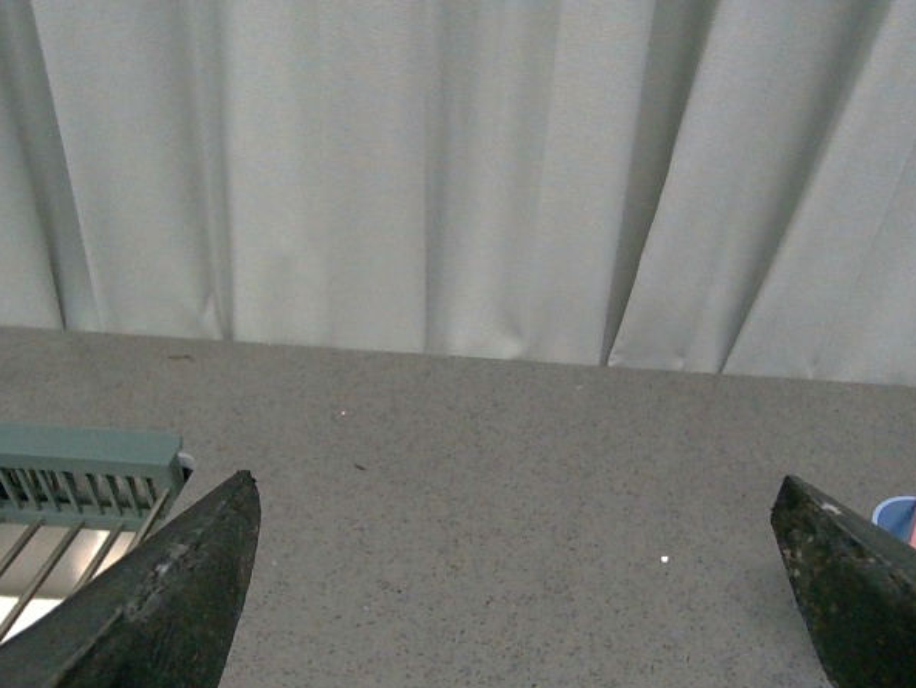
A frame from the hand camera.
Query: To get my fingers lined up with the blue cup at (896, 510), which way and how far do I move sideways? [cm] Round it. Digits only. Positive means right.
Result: +24
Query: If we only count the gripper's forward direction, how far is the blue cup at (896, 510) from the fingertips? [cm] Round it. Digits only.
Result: 19
